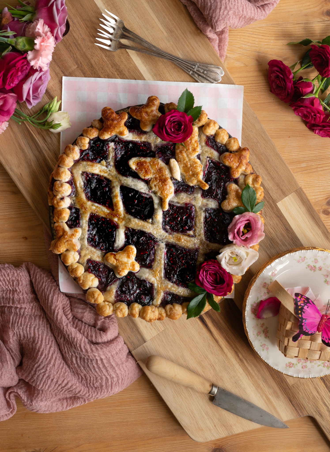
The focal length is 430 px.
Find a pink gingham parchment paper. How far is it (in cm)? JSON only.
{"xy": [138, 93], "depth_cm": 52.0}
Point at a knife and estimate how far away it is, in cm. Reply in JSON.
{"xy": [212, 390], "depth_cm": 52.4}
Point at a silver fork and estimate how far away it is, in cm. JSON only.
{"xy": [127, 34], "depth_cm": 51.1}
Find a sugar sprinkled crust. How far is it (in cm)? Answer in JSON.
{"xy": [106, 168], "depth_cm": 48.2}
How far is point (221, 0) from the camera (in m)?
0.502
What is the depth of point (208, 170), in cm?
48.8
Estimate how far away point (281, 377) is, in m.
0.543
